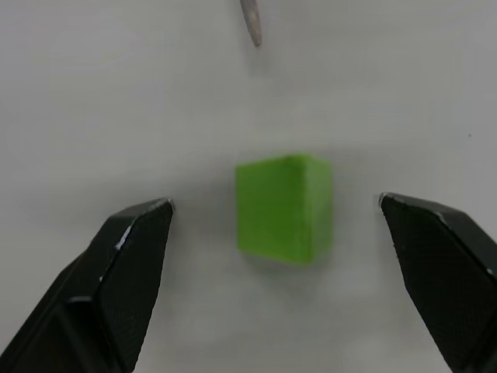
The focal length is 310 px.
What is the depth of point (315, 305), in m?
0.101
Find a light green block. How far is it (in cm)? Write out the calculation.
Location: (283, 193)
Opposite edges: (284, 157), (284, 260)
Apparent span = 260 - 157 = 103 px
True span ~ 2.9 cm
Distance from the camera = focal length * true span / apparent span = 310 * 2.9 / 103 = 8.7 cm
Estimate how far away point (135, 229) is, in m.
0.071
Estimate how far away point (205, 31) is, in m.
0.103
